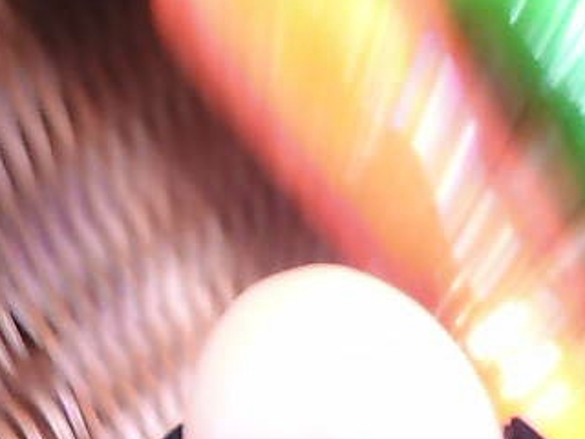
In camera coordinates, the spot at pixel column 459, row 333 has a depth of 0.155 m.
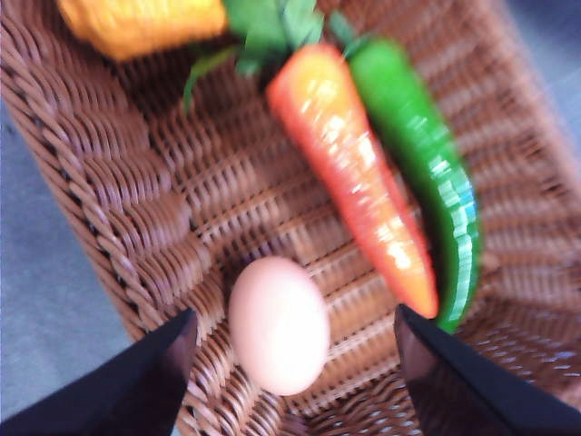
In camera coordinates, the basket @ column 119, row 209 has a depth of 0.158 m.
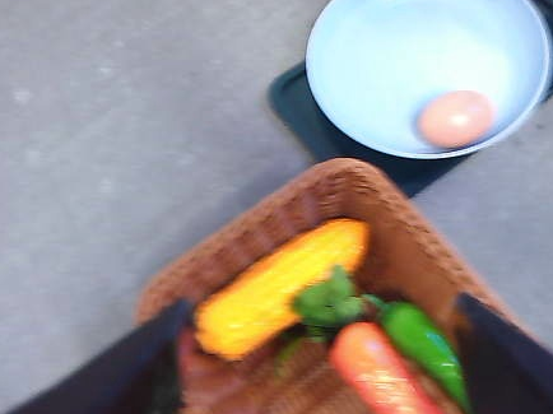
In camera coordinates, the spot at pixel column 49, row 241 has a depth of 0.512 m.
